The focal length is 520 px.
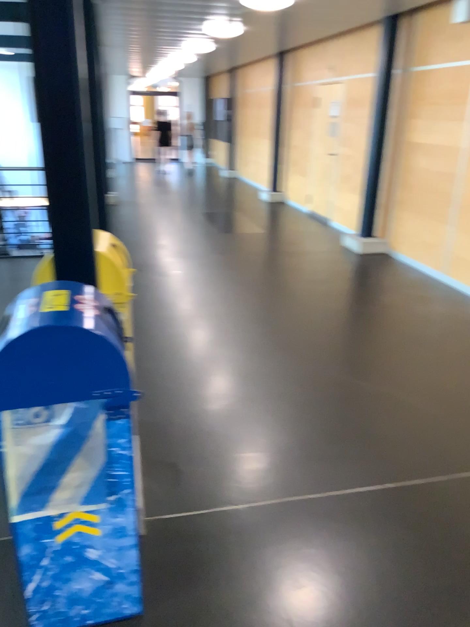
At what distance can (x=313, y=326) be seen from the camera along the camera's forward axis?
4148mm

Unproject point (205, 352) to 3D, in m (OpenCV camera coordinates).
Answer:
(-0.20, 0.33, 3.66)

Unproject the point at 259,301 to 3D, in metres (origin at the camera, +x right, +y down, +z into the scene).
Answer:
(0.23, -0.05, 4.63)

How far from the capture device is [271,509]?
2.22m

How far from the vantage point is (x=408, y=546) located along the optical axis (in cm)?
205

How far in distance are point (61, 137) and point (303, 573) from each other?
5.82ft

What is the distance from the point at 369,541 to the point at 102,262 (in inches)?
59.5

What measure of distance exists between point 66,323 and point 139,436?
1401 millimetres

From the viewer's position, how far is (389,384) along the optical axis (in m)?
3.28

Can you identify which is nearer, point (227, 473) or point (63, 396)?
point (63, 396)

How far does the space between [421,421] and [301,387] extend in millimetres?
730

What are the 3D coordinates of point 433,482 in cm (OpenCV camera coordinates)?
(93, 82, 241)

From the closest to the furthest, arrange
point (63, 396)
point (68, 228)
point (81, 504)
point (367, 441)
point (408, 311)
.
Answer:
point (63, 396) → point (81, 504) → point (68, 228) → point (367, 441) → point (408, 311)

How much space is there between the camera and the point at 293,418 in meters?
2.90

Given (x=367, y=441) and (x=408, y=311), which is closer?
(x=367, y=441)

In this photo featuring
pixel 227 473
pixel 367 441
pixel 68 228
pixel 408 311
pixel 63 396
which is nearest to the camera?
pixel 63 396

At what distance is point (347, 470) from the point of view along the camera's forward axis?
8.14 feet

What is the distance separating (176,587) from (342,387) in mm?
1743

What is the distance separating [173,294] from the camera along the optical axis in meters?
4.76

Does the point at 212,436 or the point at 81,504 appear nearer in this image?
the point at 81,504

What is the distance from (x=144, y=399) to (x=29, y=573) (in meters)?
1.45

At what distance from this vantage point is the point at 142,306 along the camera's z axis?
14.5 ft

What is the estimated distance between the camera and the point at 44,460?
1.44 metres
